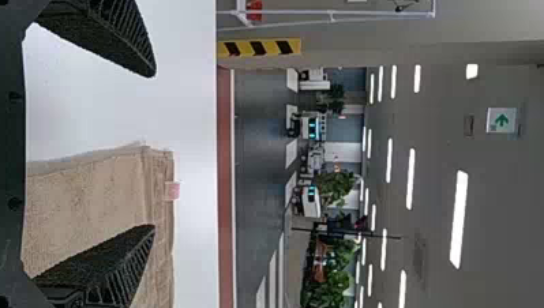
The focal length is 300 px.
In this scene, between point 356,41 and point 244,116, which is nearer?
point 356,41

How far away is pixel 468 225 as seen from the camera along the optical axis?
3.584 m

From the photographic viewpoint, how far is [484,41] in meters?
1.764

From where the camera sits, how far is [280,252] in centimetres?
627.2

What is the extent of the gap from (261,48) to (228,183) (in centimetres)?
151.4

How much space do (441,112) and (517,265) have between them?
2.633 meters

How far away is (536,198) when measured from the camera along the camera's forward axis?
241.1 centimetres

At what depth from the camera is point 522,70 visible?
2609 mm

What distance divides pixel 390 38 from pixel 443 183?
334.8 cm

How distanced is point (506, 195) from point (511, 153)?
41.3cm

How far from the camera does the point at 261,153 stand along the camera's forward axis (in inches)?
175.94

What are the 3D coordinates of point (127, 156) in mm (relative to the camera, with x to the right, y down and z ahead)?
(-161, 2, 327)

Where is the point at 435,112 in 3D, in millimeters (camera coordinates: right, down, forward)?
(2716, -691, 4857)

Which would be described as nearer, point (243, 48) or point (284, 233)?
point (243, 48)

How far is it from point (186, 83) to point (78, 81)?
19.9 centimetres

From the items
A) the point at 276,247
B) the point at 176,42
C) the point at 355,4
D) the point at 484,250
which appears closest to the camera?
the point at 176,42

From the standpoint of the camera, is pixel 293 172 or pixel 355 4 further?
pixel 293 172

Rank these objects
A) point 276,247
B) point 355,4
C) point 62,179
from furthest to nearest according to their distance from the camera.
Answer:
1. point 276,247
2. point 355,4
3. point 62,179

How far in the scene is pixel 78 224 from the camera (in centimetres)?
26.1

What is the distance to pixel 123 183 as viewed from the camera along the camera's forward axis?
1.052 ft

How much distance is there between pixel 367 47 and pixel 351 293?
30.765 feet

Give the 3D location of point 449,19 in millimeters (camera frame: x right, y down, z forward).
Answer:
(1091, -827, 1785)

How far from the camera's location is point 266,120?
186.81 inches
